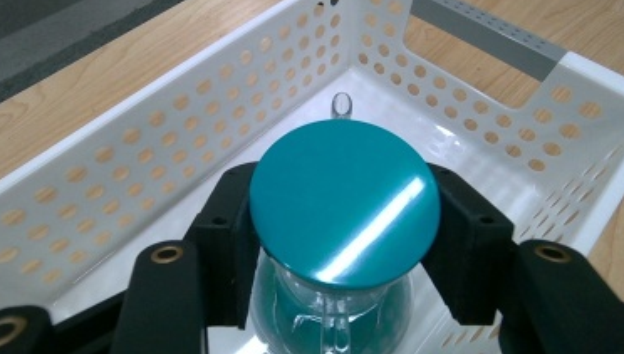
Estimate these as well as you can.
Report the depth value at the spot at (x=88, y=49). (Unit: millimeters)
about 1144 millimeters
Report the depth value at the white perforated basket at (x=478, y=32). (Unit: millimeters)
about 186 millimeters
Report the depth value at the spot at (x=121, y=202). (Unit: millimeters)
about 180 millimeters
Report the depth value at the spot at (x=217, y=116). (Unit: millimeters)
about 197 millimeters
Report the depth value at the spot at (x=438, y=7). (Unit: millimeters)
about 193 millimeters
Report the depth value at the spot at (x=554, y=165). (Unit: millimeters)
about 199 millimeters
